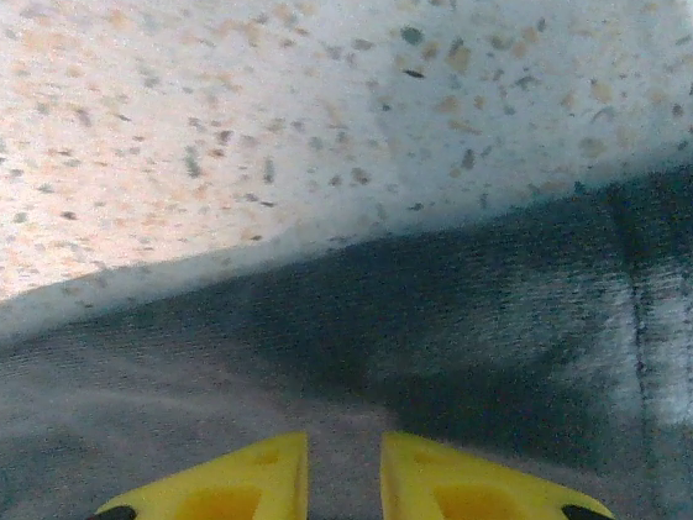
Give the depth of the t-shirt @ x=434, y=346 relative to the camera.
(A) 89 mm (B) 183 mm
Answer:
A
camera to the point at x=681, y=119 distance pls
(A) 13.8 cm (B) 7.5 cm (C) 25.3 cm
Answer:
B
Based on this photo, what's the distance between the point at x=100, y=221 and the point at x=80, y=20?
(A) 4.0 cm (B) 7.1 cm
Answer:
A
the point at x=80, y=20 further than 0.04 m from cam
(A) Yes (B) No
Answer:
A
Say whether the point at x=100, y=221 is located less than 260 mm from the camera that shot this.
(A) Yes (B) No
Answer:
A
